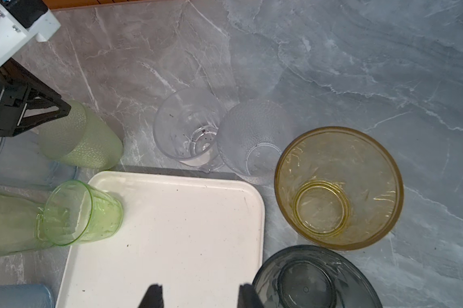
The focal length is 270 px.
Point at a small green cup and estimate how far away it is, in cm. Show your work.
Location: (83, 212)
Edge pixels: (69, 244), (94, 188)
Span in pixels = √((94 - 69)² + (244 - 188)²) = 61 px
Real span ≈ 7.2 cm
Depth = focal length × real span / span in pixels = 270 × 7.2 / 61 = 31.9 cm
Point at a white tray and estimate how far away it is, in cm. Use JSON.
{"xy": [185, 244], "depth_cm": 35.1}
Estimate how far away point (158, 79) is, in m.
0.454
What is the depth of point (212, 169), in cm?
37.4
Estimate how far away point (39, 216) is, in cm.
37.5
